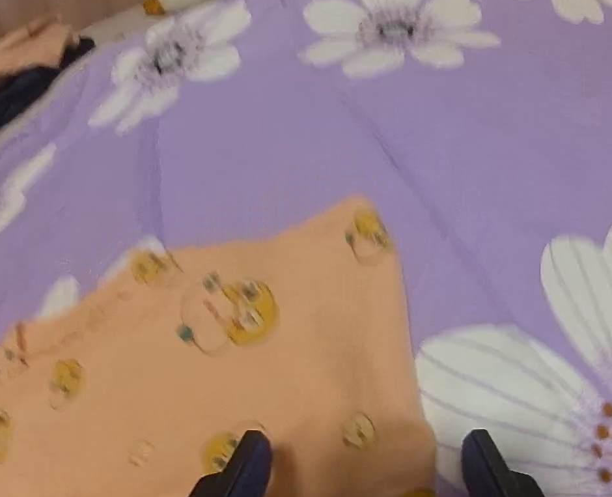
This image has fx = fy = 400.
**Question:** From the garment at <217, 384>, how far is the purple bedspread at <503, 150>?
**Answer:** About 21.6 centimetres

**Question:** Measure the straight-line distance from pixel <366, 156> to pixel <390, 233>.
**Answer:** About 7.5 centimetres

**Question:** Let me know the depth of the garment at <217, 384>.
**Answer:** About 15.8 centimetres

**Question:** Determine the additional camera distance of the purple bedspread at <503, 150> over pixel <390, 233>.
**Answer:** About 3.3 centimetres

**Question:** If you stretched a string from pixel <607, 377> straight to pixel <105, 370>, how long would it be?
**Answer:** About 22.9 centimetres

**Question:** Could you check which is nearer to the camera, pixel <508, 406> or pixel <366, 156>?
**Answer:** Pixel <508, 406>

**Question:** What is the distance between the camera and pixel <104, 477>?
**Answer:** About 14.0 centimetres

